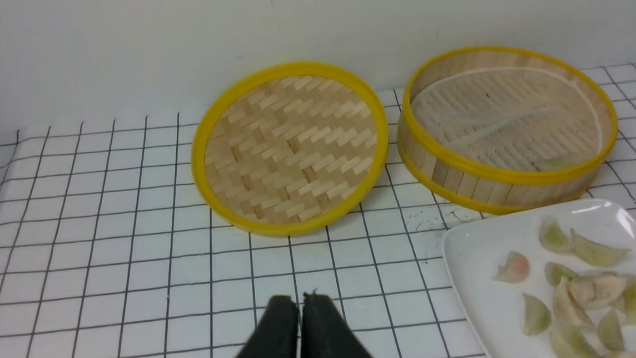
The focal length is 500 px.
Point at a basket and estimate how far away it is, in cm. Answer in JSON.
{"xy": [464, 167], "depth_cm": 58.2}
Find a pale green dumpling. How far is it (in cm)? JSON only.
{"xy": [559, 162], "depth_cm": 61.0}
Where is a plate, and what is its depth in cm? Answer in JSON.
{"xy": [486, 312], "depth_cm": 52.4}
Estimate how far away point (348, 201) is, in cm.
59.3
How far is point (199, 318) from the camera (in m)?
0.543
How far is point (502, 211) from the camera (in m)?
0.606
